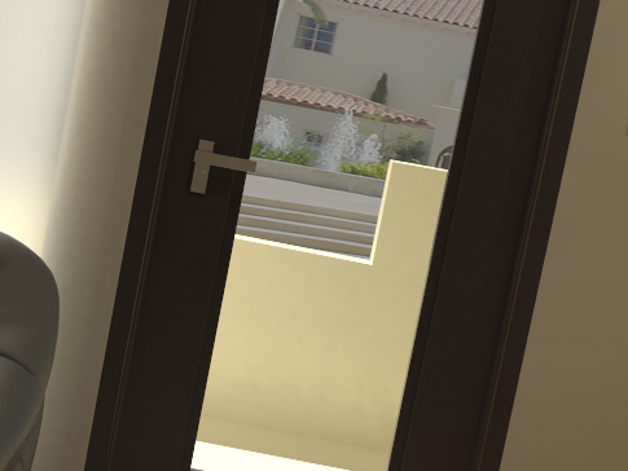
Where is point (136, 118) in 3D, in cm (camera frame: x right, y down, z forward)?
(-43, -28, 274)

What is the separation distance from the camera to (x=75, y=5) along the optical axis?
8.83ft

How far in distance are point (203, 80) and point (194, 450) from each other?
3.08 feet

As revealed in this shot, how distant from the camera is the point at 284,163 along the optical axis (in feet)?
9.34

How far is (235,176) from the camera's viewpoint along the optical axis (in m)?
2.83

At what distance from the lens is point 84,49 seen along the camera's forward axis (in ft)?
8.89

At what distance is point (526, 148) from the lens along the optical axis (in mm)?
2835

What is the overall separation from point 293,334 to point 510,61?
859mm

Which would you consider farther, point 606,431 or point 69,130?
point 606,431

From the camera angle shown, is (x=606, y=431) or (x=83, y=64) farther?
(x=606, y=431)

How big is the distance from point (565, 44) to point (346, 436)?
111cm

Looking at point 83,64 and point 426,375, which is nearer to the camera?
point 83,64

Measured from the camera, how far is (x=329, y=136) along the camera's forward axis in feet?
9.32

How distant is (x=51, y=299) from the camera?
253 cm

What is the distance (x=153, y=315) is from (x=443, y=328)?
718 mm

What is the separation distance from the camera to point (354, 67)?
282cm

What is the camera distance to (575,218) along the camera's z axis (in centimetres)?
284

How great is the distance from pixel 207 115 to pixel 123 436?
835mm

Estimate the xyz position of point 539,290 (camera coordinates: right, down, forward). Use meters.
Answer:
(0.55, 0.13, 2.86)

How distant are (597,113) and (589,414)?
2.43 feet

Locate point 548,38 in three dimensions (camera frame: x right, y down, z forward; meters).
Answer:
(0.56, -0.48, 2.80)
